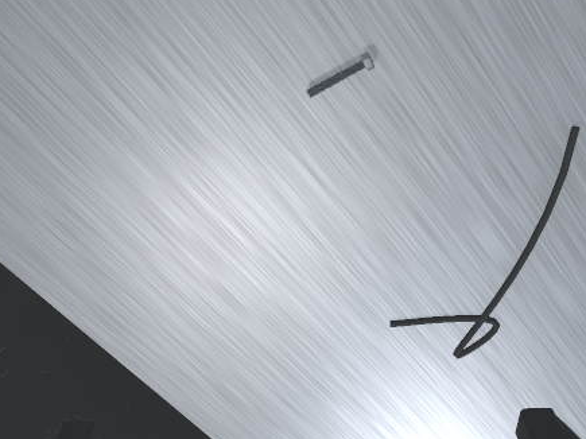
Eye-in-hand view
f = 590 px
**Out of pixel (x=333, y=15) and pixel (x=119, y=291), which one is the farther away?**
Pixel (x=119, y=291).

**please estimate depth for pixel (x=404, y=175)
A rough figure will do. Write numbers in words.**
Four hundred four millimetres.

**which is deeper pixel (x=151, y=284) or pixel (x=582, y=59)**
Pixel (x=151, y=284).

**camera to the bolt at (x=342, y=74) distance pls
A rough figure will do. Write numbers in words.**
Three hundred seventy millimetres.

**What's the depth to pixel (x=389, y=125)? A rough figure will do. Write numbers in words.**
Three hundred eighty-nine millimetres.

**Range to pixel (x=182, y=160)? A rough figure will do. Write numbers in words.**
Four hundred eleven millimetres.

